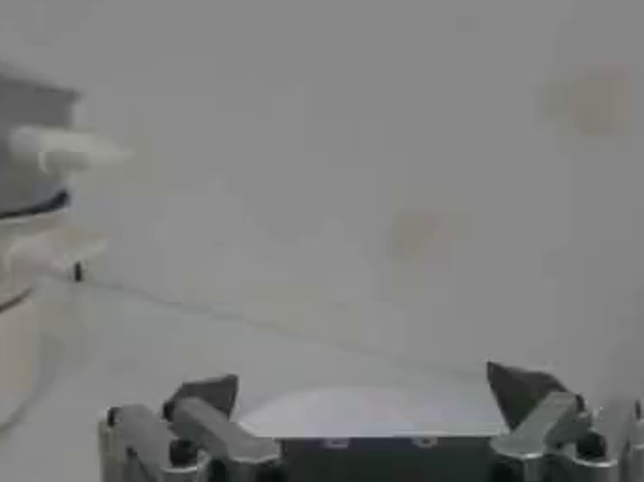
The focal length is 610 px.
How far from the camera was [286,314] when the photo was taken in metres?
0.694

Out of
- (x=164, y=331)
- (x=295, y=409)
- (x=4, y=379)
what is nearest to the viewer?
(x=4, y=379)

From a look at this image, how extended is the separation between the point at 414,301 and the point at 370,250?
0.073m

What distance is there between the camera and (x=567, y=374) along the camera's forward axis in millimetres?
667

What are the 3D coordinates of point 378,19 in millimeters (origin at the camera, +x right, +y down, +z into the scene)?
(59, -229, 630)

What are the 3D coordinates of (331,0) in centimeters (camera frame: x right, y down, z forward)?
(1.0, -24.9, 63.4)

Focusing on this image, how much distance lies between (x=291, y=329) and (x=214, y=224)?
0.146 meters

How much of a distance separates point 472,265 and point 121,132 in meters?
0.415

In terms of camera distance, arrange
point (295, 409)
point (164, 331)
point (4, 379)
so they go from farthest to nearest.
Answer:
point (164, 331), point (295, 409), point (4, 379)

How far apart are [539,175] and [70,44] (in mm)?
534

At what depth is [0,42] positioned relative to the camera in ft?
2.282

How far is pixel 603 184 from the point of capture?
0.629 meters

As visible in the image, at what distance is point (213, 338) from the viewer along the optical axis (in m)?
0.630

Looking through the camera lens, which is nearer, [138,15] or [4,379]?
[4,379]

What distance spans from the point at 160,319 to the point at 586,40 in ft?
1.719

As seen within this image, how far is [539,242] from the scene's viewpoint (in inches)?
25.45

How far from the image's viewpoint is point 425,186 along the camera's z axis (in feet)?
2.138

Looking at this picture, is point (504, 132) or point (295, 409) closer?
point (295, 409)

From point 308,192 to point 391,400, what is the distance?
9.42 inches

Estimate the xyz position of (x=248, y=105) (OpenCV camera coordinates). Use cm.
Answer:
(-7.9, -14.6, 66.4)

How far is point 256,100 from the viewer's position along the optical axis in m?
0.662

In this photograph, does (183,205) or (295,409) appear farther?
(183,205)

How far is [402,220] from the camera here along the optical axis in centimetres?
66.0
